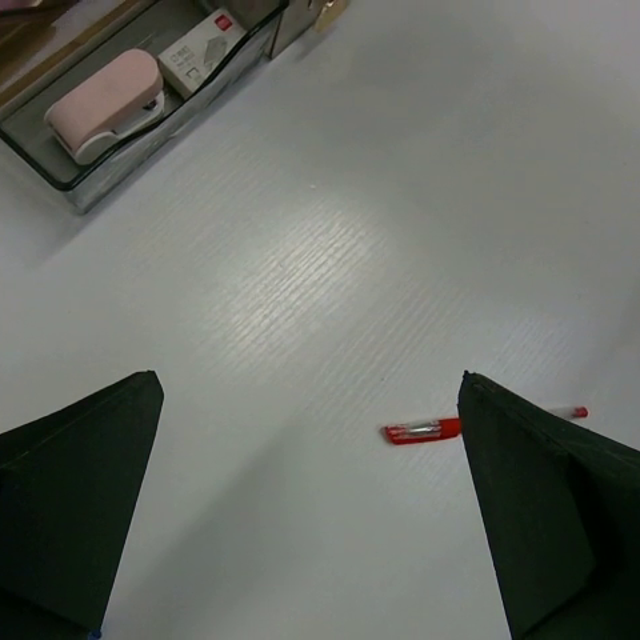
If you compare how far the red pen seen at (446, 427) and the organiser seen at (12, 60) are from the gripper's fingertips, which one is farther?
the organiser
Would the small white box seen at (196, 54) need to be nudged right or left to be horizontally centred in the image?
right
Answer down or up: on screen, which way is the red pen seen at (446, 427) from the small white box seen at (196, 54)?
down
